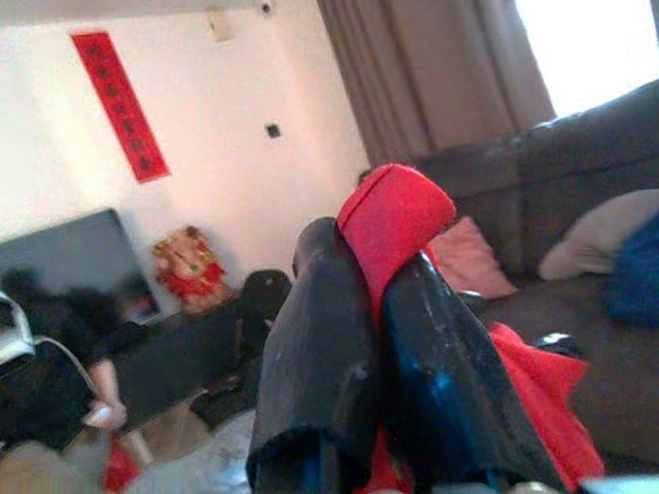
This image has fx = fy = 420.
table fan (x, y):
Can't see any table fan
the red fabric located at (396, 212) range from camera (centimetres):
7.1
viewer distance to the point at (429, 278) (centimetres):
6.4
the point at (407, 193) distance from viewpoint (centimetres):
7.1
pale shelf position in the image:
Not in view
